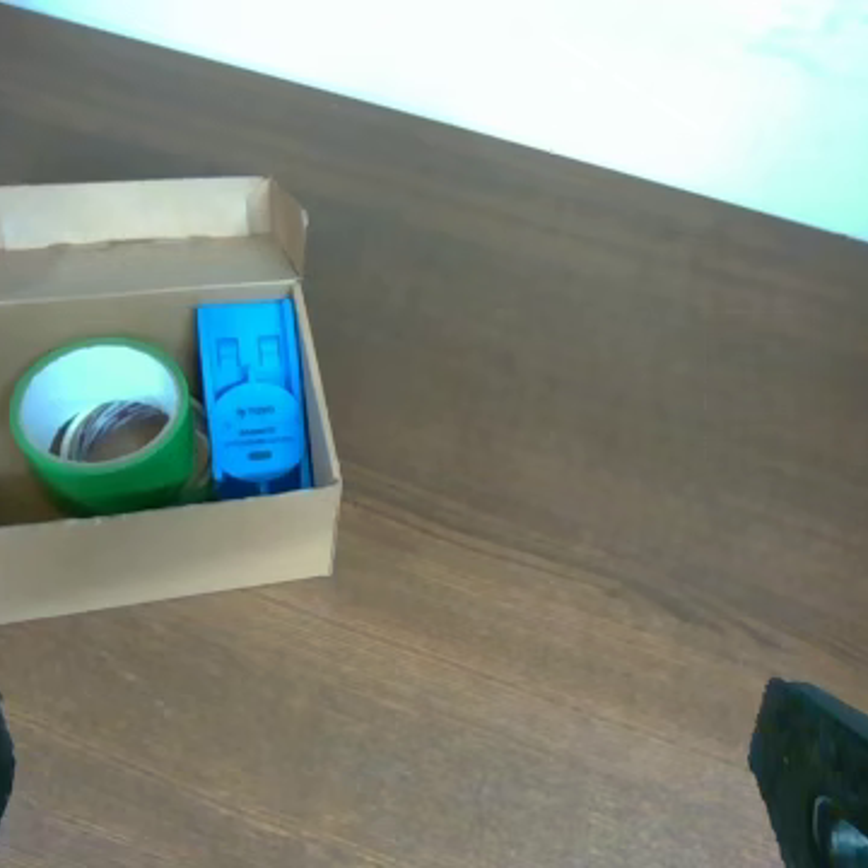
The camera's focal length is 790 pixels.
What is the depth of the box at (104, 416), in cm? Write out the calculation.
True size ≈ 24.5 cm
Edges: (74, 187), (130, 602)
Apparent size = √((130 − 74)² + (602 − 187)²) = 419 px
Depth = focal length × true size ÷ apparent size = 790 × 24.5 ÷ 419 = 46.2 cm
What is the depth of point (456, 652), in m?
0.427
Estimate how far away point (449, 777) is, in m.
0.389
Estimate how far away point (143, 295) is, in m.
0.421
